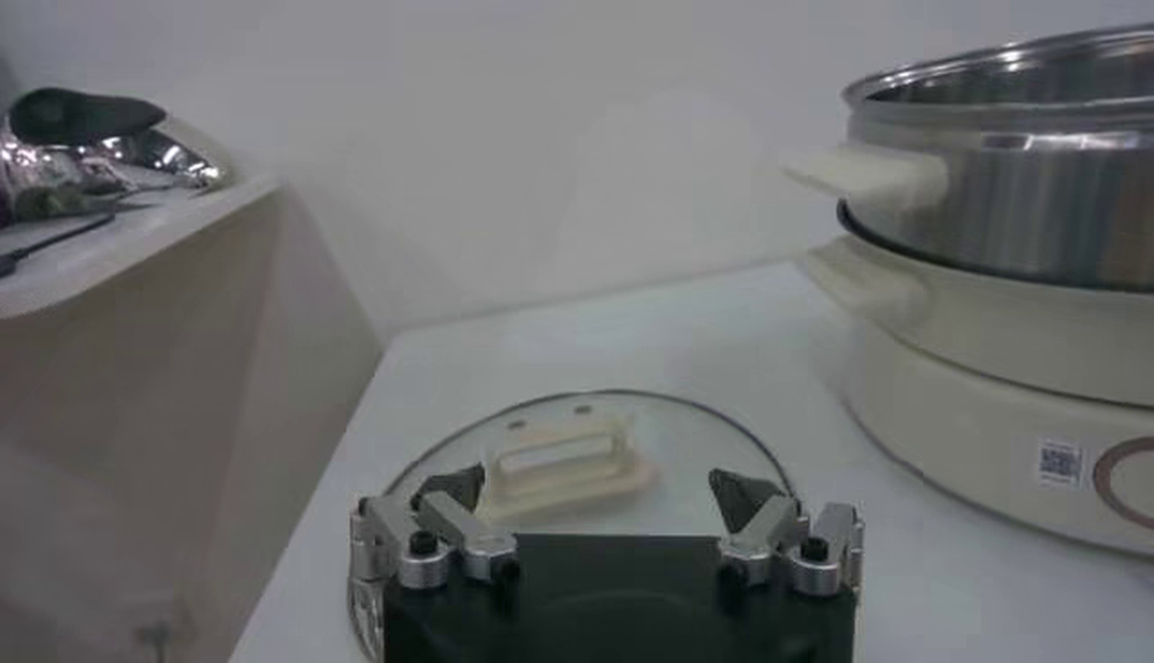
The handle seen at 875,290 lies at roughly 31.2 centimetres from the camera.
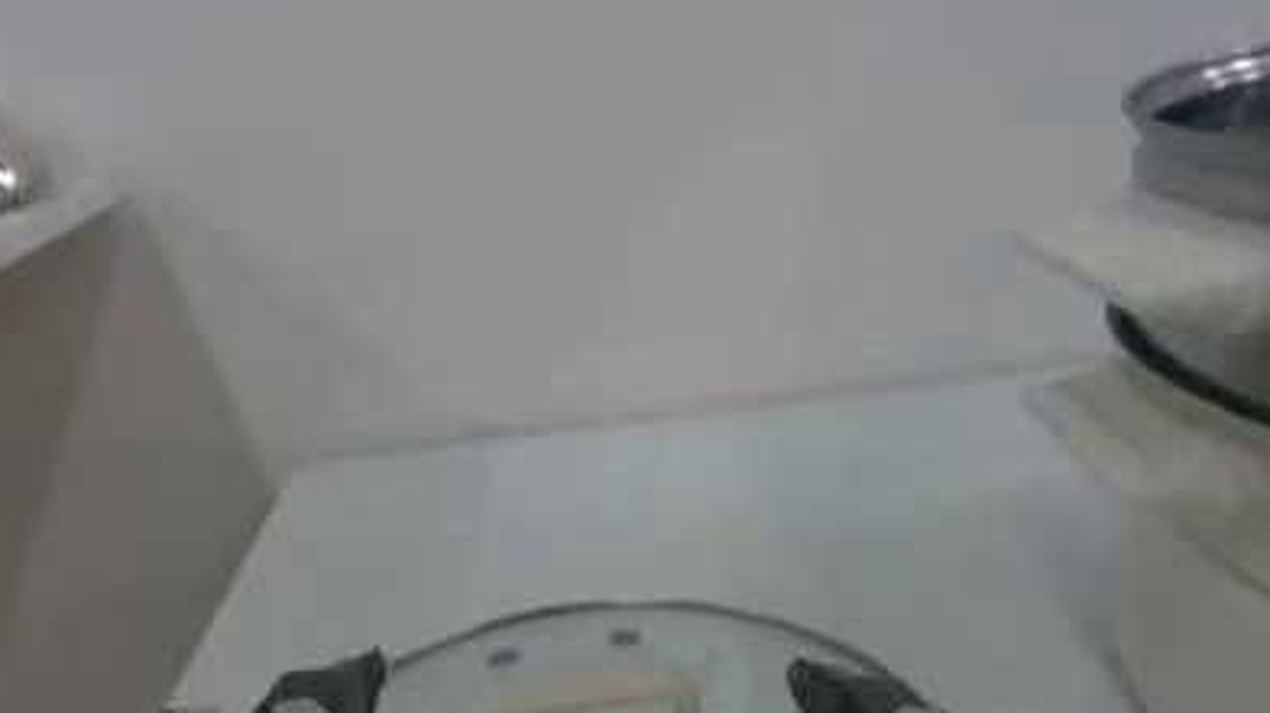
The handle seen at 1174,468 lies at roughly 30.3 centimetres from the camera.
